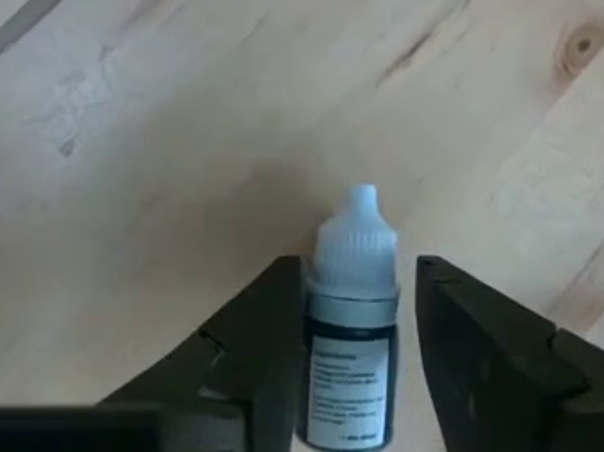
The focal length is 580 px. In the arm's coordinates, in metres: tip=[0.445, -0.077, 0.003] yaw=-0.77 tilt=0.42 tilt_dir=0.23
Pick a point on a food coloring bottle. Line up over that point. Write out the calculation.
Food coloring bottle: pixel (351, 337)
Spot straight below the gripper: (371, 288)
Offset right in the image: about -0.007 m
Offset up in the image: about -0.006 m
Image right, in the arm's axes = (cos(yaw), sin(yaw)) = (cos(-0.77), sin(-0.77)) = (0.718, -0.696)
Image up, in the arm's axes = (-sin(yaw), cos(yaw)) = (0.696, 0.718)
Move = offset right * image right + offset up * image up = -0.007 * (0.718, -0.696) + (-0.006) * (0.696, 0.718) = (-0.009, 0.001) m
Target = tip + move = (0.445, -0.077) + (-0.009, 0.001) = (0.436, -0.076) m
Distance to move = sqrt((-0.009)^2 + 0.001^2) = 0.009 m
Lined up already (within 0.02 m)? 0.009 < 0.02, so yes
